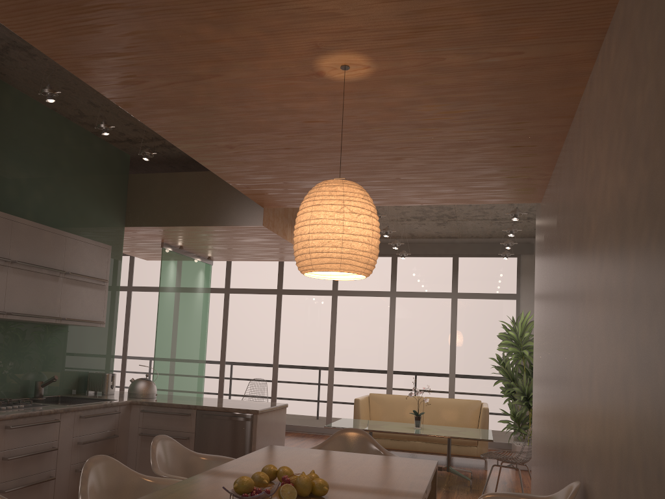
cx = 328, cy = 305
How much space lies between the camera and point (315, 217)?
2562 mm

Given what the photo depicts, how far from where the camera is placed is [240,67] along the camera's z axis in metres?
2.86

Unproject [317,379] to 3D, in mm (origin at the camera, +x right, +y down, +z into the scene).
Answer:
(-182, 1290, 9923)

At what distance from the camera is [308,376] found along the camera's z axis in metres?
9.97

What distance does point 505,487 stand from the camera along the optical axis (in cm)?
639

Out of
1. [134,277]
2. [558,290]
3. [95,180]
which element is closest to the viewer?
[558,290]

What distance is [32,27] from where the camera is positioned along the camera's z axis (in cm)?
259

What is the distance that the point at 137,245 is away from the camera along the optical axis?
23.5 ft

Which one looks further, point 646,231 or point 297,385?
point 297,385

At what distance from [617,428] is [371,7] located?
1.87m

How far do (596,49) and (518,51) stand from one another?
33 centimetres

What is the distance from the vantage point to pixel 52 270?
4.48 m

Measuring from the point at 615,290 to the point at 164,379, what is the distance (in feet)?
19.1

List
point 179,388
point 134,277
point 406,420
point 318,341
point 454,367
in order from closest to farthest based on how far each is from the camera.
point 179,388 → point 406,420 → point 454,367 → point 318,341 → point 134,277

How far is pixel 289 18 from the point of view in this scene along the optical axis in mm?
2417

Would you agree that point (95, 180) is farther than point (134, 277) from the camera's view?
No

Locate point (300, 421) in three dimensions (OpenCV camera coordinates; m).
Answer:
(-0.49, 2.01, 9.93)

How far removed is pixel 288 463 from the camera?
2998 mm

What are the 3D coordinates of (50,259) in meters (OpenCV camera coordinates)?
(-2.19, -0.36, 4.51)

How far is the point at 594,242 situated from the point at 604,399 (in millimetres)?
716

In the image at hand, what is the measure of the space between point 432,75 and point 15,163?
11.6ft

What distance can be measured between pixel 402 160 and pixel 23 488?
346cm
